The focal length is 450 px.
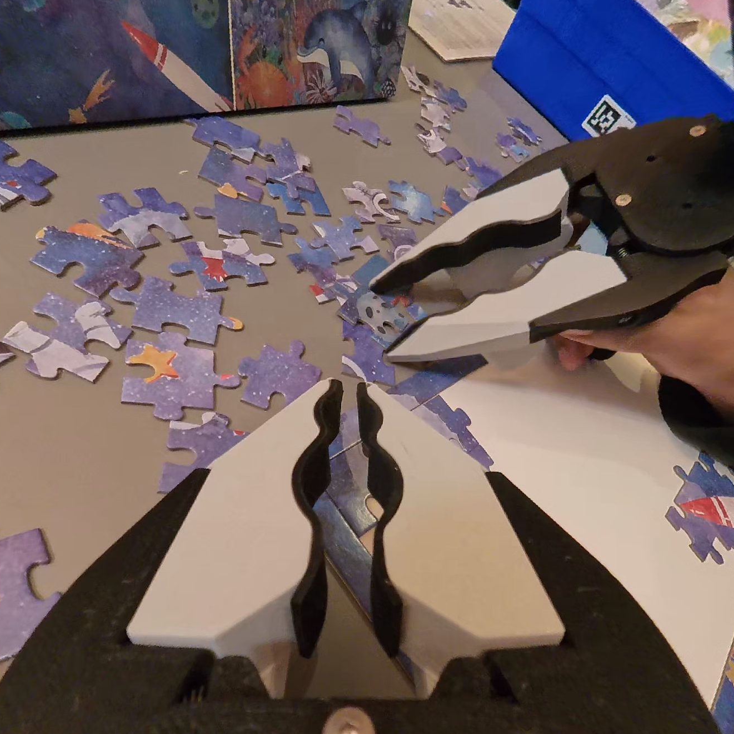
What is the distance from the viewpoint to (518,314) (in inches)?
7.67

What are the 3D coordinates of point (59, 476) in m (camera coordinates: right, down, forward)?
(-0.096, 0.035, 0.134)

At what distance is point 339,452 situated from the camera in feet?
0.591

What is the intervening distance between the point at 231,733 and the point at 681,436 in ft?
1.096

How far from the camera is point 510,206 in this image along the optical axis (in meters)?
0.224

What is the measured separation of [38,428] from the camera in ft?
0.458

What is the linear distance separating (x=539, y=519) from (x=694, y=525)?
23.7 cm

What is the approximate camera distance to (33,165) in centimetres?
19.7

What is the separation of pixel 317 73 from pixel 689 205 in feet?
0.756

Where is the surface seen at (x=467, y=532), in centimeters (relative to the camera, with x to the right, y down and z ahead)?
(1.8, 3.1, 7.8)

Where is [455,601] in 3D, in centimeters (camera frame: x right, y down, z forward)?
(1.4, 3.7, 6.5)

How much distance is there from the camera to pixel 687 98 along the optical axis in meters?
0.432

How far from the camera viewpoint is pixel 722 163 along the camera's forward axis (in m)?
0.195

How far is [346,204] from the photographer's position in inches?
11.02

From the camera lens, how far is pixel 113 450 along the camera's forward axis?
0.475ft

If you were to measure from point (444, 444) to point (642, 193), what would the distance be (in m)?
0.161

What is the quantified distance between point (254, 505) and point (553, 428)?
0.204 m
